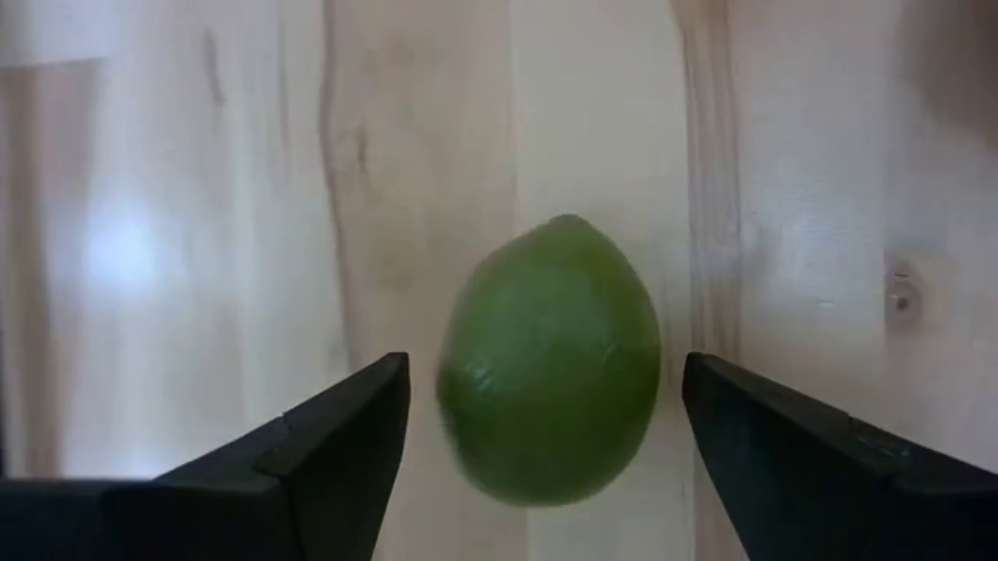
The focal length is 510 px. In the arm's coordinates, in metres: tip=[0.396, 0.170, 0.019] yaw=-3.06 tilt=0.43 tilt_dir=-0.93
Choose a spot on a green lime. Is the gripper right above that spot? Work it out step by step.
Green lime: at (549, 362)
Spot straight below the gripper: (550, 372)
Gap right in the image ≈ 0.002 m
Gap up in the image ≈ 0.005 m
Image right, in the arm's axes = (cos(yaw), sin(yaw)) = (cos(-3.06), sin(-3.06)) = (-0.997, -0.082)
Image up, in the arm's axes = (-sin(yaw), cos(yaw)) = (0.082, -0.997)
Move = gap right × image right + gap up × image up = 0.002 × (-0.997, -0.082) + 0.005 × (0.082, -0.997) = (-0.002, -0.005) m
Goal = tip + move = (0.396, 0.170) + (-0.002, -0.005) = (0.394, 0.165) m
Distance to move = √((-0.002)² + (-0.005)²) = 0.005 m
Lined up (within 0.02 m)? 0.005 < 0.02, so yes
